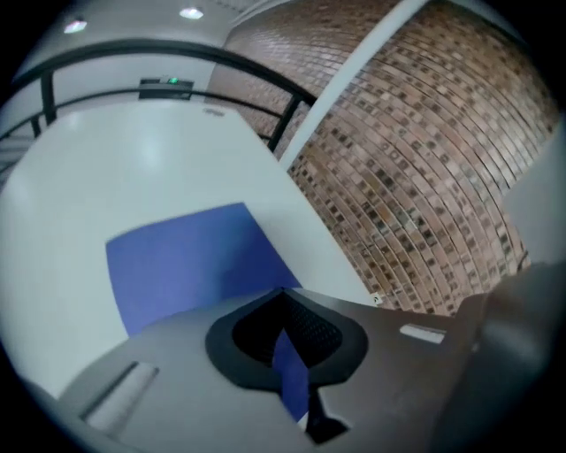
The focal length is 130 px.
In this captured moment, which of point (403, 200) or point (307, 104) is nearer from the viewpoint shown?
point (403, 200)

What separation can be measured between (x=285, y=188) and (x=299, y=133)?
2.468 ft

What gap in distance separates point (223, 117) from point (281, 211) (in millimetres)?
329

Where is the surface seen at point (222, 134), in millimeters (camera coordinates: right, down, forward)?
(-123, -183, 228)

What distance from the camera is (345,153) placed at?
73.2 cm

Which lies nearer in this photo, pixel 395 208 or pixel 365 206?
pixel 395 208

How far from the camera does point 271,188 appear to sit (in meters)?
0.196

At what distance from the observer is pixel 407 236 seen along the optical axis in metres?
0.559

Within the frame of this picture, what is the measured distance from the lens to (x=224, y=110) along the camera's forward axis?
0.322m

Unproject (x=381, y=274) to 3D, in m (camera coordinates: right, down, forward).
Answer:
(0.608, 0.313, 0.684)

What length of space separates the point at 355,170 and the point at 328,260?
2.489 feet

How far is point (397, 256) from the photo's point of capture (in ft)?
1.991

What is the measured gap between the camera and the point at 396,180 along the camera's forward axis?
0.558 m

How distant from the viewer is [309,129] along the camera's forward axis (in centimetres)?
72.1

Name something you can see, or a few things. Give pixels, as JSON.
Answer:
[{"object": "blue cover", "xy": [190, 261]}]

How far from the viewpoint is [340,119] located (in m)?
0.693

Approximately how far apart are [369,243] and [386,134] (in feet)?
2.077

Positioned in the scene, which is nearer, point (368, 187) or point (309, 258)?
point (309, 258)
